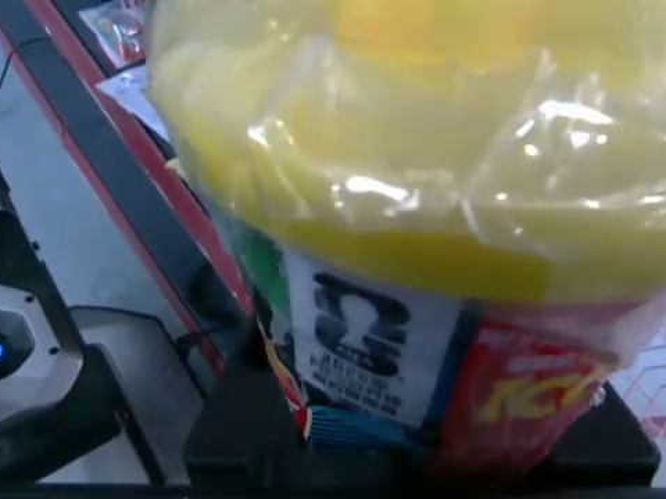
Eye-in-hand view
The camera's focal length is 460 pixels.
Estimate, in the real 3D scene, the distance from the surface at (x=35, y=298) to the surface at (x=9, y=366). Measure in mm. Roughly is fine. 61 millimetres
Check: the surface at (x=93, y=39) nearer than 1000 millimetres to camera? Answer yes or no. Yes
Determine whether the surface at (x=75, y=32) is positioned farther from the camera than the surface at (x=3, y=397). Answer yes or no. Yes
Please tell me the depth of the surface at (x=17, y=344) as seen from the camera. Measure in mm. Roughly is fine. 410 millimetres
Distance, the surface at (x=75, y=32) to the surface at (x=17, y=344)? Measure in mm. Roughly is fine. 509 millimetres
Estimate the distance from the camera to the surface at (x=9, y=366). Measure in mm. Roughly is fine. 399 millimetres
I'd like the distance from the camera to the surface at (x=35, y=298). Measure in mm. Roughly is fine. 426 millimetres
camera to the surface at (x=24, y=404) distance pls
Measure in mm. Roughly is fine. 387 millimetres
